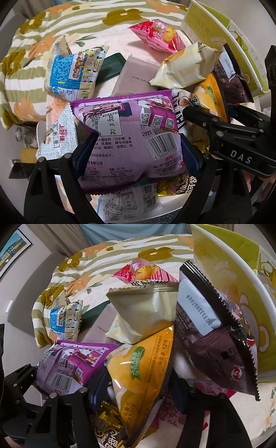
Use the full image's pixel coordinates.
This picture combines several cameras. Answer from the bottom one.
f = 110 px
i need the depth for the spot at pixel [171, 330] Roughly 8.6 centimeters.
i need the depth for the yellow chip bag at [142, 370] Roughly 7.6 centimeters.
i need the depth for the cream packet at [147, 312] Roughly 8.1 centimeters.
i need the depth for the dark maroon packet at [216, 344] Roughly 5.9 centimeters.
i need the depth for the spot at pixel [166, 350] Roughly 8.0 centimeters.
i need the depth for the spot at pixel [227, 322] Roughly 4.8 centimeters.
